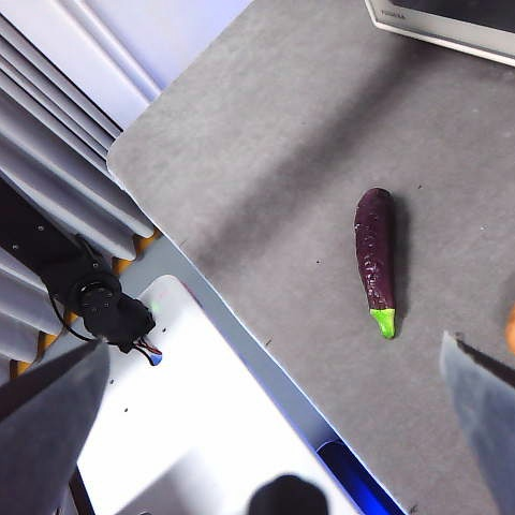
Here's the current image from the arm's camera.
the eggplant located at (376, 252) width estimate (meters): 0.04
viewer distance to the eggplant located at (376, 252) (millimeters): 494
